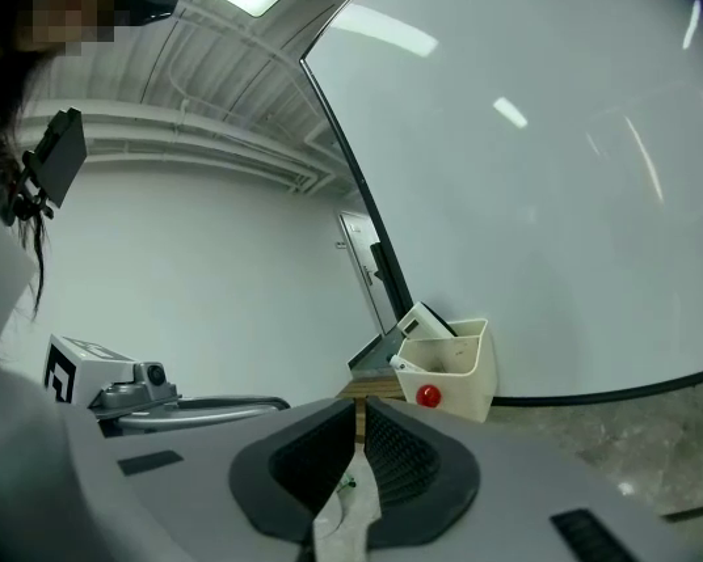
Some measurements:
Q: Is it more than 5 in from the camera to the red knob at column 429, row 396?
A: Yes.
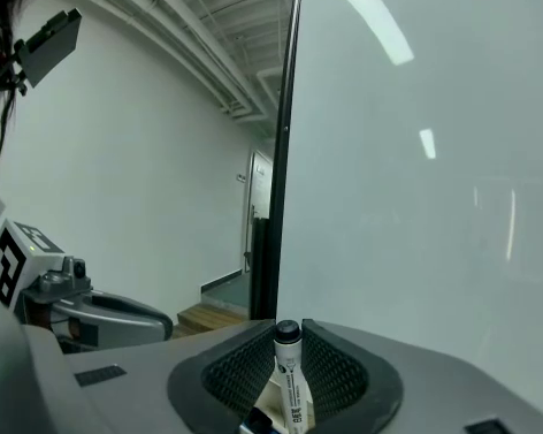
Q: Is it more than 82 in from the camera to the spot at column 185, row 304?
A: No.
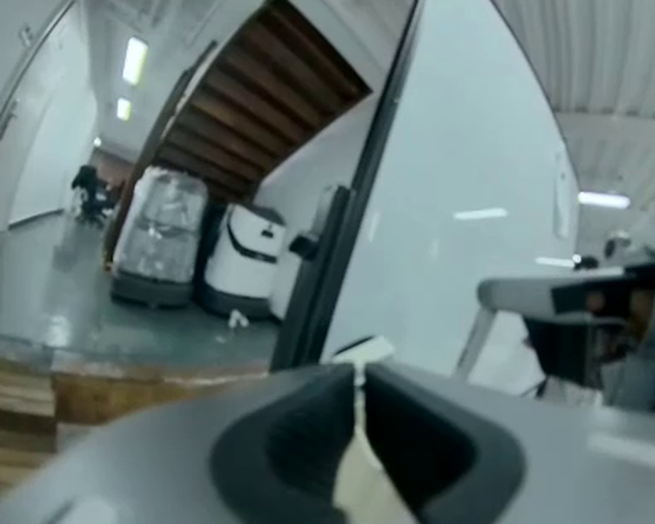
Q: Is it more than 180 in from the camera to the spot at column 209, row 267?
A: No.
